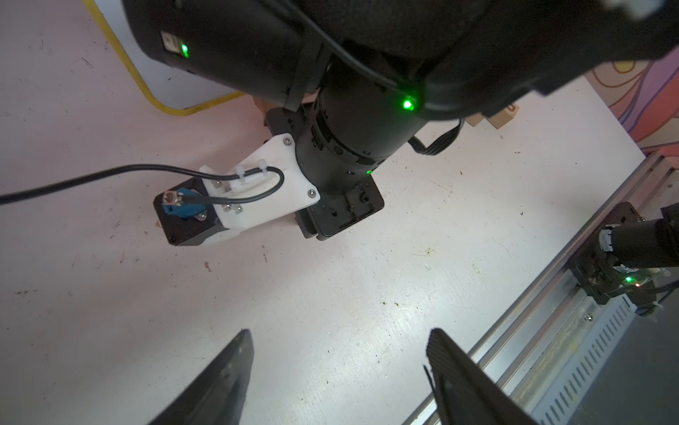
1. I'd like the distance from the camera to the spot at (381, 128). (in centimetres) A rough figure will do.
12 centimetres
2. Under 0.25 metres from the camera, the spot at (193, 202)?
Yes
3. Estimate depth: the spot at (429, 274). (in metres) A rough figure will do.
0.30 metres
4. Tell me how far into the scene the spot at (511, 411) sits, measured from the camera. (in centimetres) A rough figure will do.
6 centimetres
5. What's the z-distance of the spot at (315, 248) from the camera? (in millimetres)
274 millimetres
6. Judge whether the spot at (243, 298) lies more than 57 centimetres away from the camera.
No
